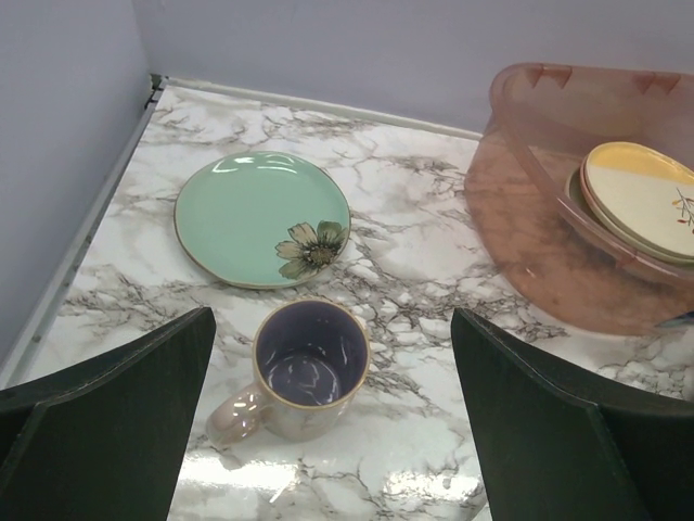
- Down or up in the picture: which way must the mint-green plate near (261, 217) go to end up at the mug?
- Down
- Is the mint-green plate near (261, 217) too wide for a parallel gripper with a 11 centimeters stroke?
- Yep
